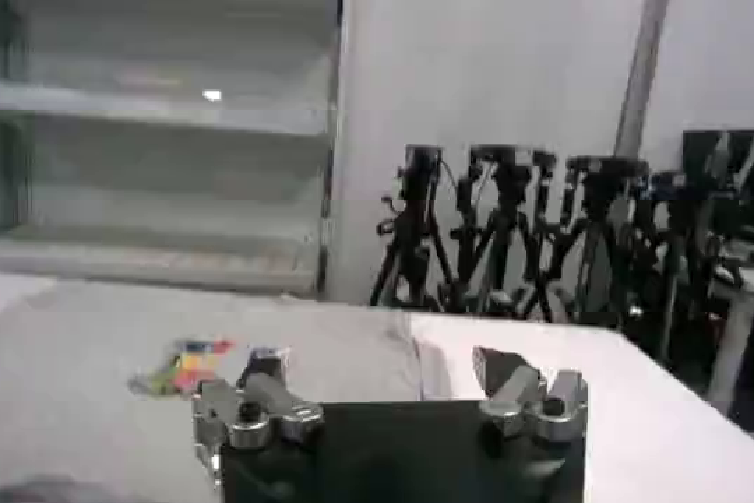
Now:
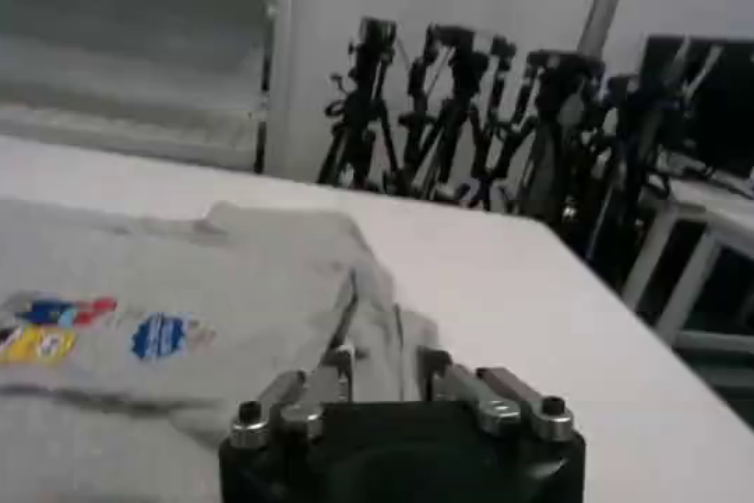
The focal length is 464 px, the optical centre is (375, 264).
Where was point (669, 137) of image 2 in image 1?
[725, 225]
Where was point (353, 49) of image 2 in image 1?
[402, 173]
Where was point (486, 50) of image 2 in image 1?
[528, 163]
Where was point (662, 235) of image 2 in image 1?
[742, 328]
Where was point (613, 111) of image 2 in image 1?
[662, 206]
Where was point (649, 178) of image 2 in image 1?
[716, 269]
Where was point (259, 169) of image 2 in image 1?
[319, 292]
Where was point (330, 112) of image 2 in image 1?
[381, 230]
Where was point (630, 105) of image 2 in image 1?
[681, 199]
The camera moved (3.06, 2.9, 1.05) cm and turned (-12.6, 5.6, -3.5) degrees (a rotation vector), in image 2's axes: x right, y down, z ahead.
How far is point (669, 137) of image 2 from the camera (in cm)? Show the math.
Same point in image 1: (725, 225)
Lens distortion: small
Corrected for the turn = (725, 225) rotated by (12.6, -5.6, 3.5) degrees = (674, 145)
Disparity in y = 145 − 137 = 8 px, too small to triangulate
Depth by eye ≈ 145.3 cm
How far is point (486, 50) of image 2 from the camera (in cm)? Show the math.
Same point in image 1: (528, 163)
Lens distortion: small
Corrected for the turn = (528, 163) rotated by (12.6, -5.6, 3.5) degrees = (497, 63)
Disparity in y = 63 − 50 = 13 px
Pixels from centre = 63 − 264 = -201 px
Depth = (focal length × move down − pixels from centre × move ahead) / disparity = (464 × 2.9 − (-201) × 1.05) / 13 = (1345.6 − (-211.05)) / 13 = 1556.65 / 13 = 119.7 cm
